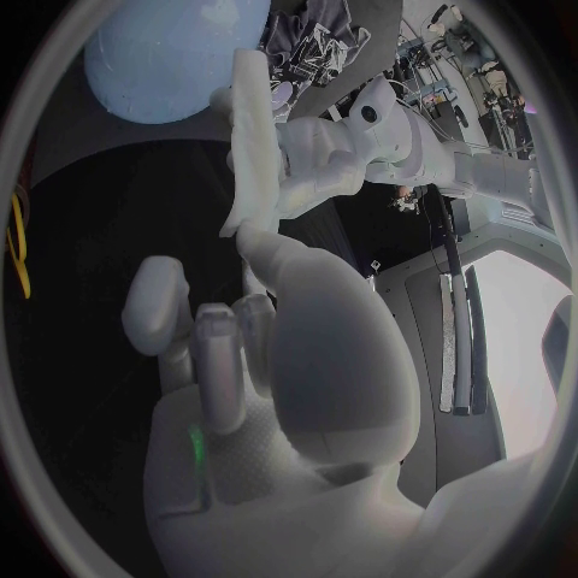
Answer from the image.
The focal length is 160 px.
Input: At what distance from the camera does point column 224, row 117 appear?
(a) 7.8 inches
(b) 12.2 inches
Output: (b)
